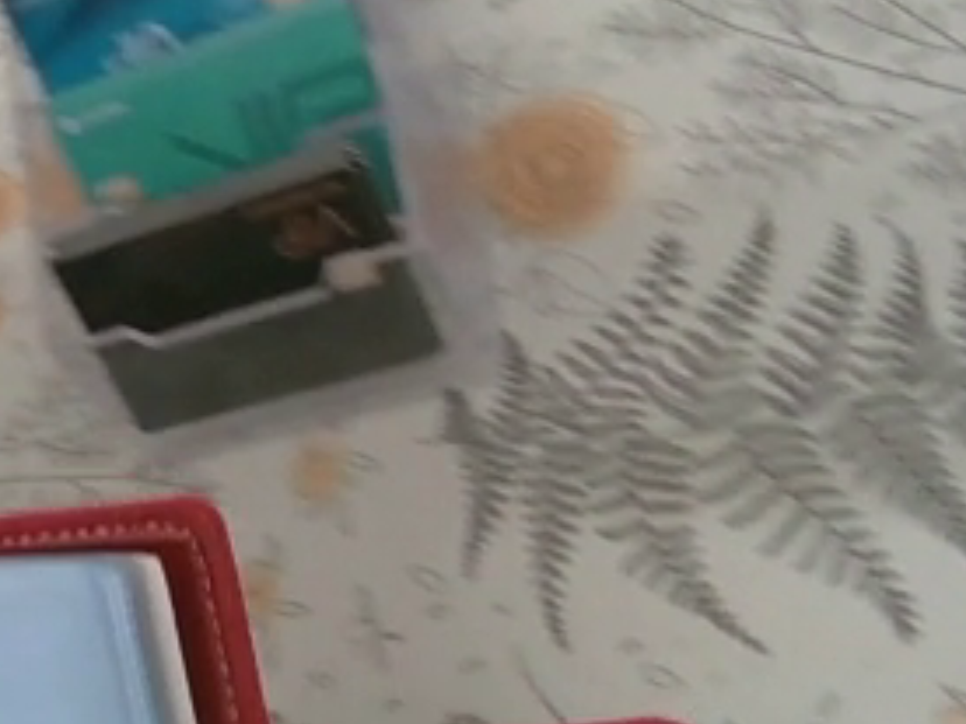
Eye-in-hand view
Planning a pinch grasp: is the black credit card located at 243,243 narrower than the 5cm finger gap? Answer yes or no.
Yes
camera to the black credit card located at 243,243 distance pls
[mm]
335mm
